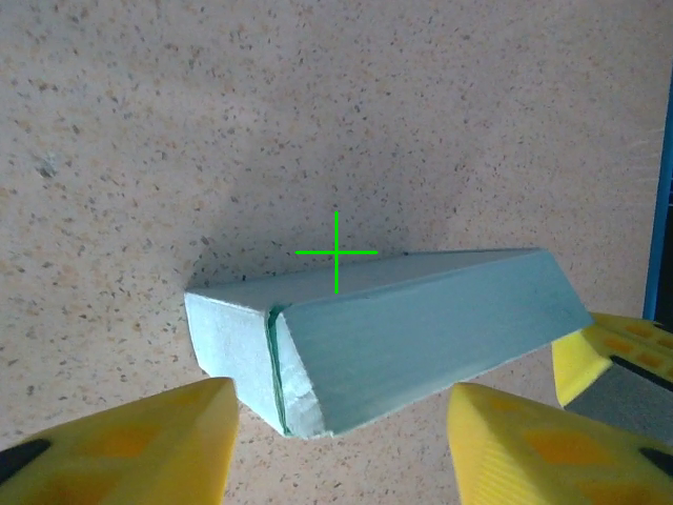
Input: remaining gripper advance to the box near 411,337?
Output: Roughly 4.1 centimeters.
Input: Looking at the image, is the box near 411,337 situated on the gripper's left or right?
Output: Right, judging by the image.
